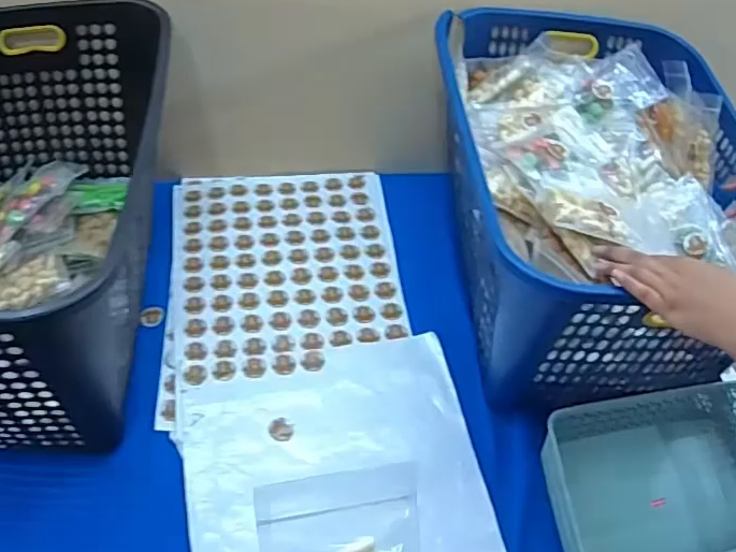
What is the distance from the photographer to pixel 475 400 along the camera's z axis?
2.774 ft

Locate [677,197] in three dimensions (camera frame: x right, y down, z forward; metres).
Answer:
(0.437, -0.110, 0.853)

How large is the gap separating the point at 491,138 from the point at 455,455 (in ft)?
1.351

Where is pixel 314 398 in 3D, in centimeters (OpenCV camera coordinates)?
(-6.8, 15.7, 83.5)

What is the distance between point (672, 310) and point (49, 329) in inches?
21.35

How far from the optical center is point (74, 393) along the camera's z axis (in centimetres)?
60.2

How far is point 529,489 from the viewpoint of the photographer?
0.770 m

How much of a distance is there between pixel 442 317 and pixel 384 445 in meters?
0.209

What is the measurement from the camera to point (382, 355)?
89.0 centimetres

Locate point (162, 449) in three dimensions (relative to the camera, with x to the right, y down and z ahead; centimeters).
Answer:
(-24.8, 21.3, 75.6)

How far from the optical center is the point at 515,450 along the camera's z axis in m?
0.802

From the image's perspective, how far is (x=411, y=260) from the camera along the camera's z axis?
1.006 metres

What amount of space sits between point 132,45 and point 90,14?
0.078 metres

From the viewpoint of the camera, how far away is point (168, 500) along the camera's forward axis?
28.07 inches

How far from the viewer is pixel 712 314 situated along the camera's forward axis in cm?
52.0

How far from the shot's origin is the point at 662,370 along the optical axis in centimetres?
74.2

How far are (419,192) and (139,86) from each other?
18.83 inches
